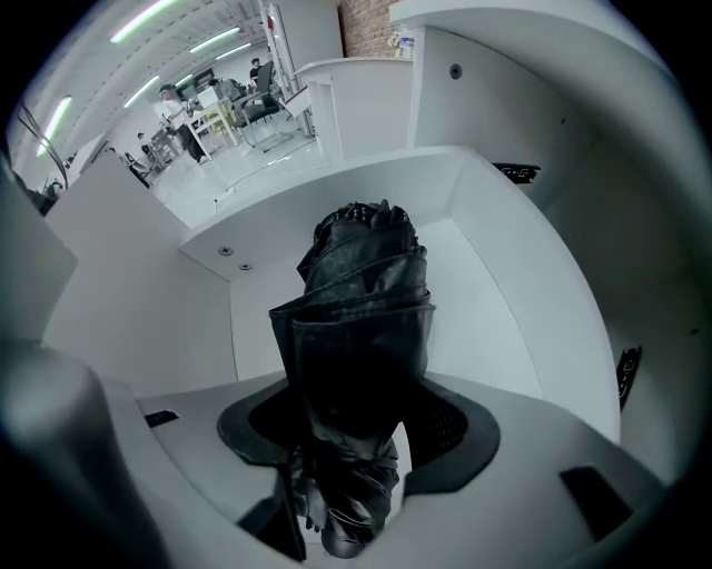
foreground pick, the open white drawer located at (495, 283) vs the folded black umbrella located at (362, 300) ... the folded black umbrella
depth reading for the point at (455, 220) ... 19.4 cm
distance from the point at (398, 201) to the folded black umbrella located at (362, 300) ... 15.5 cm
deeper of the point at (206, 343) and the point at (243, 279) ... the point at (243, 279)
